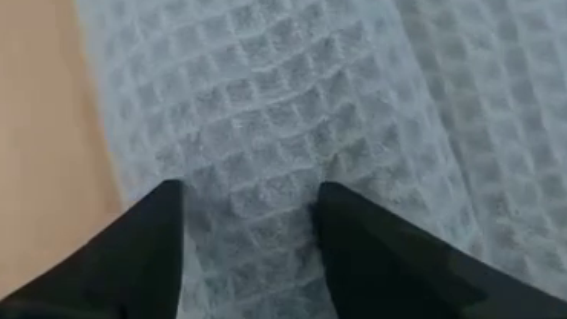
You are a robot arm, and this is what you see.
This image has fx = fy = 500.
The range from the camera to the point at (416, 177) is 113 mm.
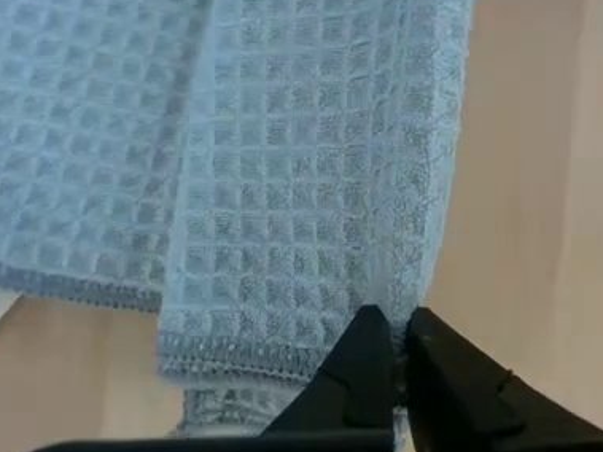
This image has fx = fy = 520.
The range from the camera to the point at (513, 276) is 164 mm.
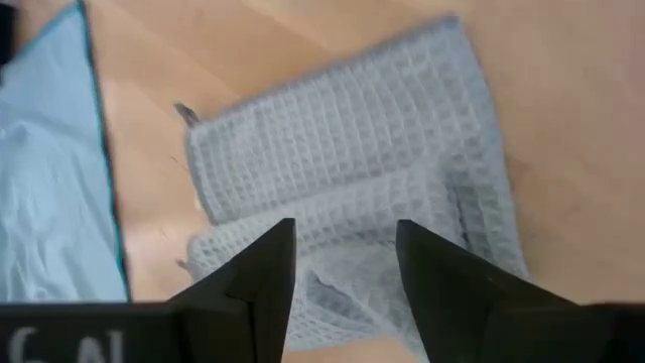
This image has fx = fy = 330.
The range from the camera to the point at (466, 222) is 124 mm.
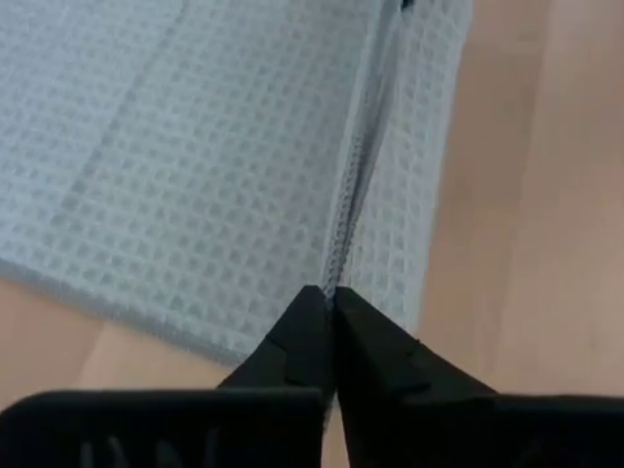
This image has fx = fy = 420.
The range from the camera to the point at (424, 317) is 153 mm.
